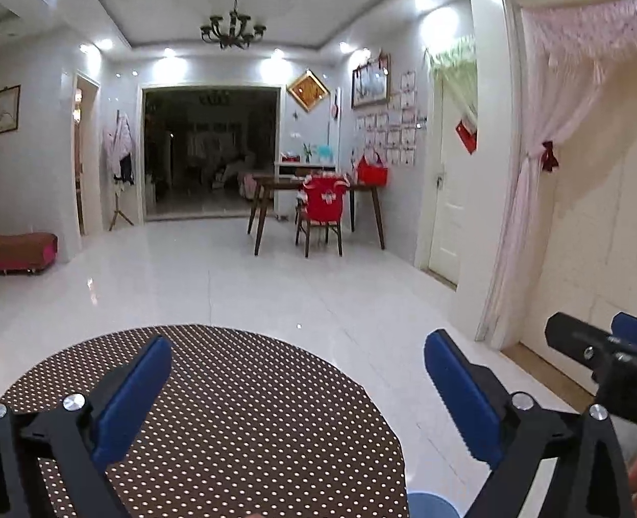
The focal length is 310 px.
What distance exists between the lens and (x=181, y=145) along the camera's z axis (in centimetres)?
481.0

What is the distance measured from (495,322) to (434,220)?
1398 millimetres

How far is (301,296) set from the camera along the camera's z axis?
7.727 feet

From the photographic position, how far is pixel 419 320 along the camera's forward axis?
2060mm

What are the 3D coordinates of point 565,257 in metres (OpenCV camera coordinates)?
(1.435, 0.007, 1.407)

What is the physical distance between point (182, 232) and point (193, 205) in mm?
1350

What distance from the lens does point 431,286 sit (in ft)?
8.577

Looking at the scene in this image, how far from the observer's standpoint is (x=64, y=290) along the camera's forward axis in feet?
6.439

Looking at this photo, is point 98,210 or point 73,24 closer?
point 73,24

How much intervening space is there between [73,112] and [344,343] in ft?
11.496

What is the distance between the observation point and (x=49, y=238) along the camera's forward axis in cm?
223.7

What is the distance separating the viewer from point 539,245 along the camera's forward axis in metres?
1.504

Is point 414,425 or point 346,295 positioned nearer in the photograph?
point 414,425

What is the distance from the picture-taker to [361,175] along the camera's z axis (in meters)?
3.461

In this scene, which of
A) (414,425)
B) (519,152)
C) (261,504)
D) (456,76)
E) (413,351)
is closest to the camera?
(261,504)

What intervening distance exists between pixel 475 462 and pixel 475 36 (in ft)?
7.279

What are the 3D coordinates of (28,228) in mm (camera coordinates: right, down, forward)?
(-3000, -288, 2213)

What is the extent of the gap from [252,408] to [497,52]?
197.3cm

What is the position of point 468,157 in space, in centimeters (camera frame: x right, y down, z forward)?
(127.7, -83.2, 233.4)

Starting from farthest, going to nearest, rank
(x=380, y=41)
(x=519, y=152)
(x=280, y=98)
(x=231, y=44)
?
(x=280, y=98) > (x=380, y=41) > (x=231, y=44) > (x=519, y=152)

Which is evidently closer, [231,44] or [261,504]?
[261,504]

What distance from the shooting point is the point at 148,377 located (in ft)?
0.286

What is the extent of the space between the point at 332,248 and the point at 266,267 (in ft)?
3.157
